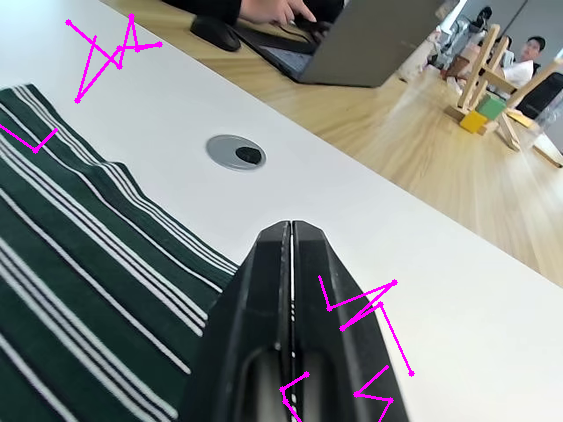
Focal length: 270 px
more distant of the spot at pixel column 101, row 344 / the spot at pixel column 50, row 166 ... spot at pixel column 50, row 166
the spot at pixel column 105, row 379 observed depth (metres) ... 0.114
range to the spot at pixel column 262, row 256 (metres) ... 0.071
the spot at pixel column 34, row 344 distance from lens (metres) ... 0.113
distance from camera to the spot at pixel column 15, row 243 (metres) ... 0.135
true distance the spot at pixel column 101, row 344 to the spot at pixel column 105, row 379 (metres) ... 0.015
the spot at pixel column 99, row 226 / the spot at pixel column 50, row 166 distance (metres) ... 0.057
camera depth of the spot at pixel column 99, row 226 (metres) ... 0.152
